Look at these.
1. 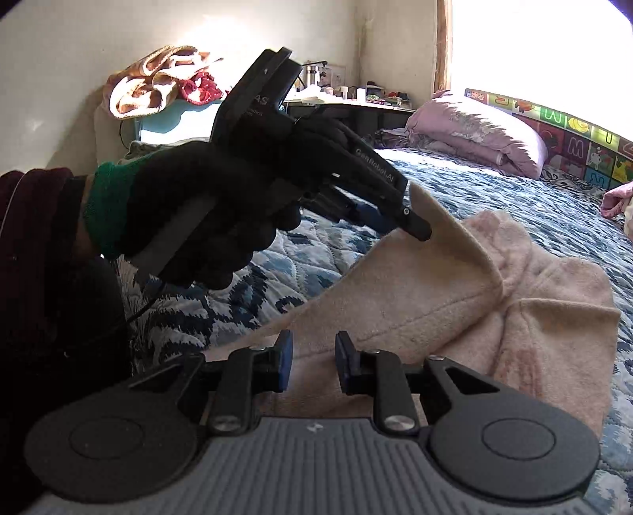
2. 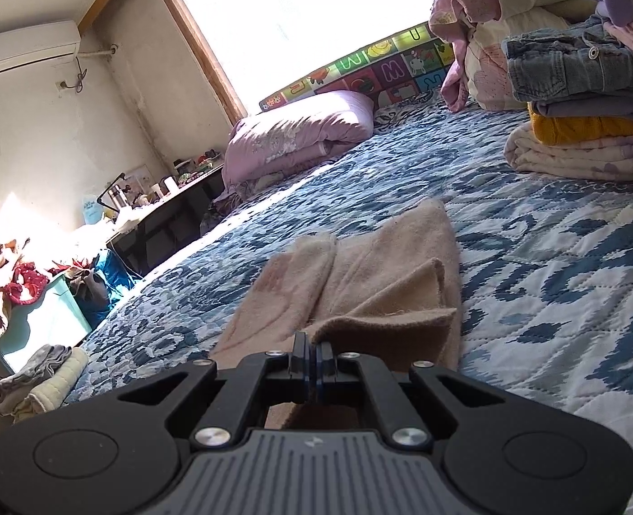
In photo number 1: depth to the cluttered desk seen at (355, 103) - 1.477 m
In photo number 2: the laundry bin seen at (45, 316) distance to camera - 1.023 m
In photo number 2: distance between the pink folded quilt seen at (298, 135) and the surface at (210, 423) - 1.311 m
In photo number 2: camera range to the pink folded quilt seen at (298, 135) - 1.265 m
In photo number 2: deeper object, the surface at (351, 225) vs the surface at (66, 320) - The surface at (66, 320)
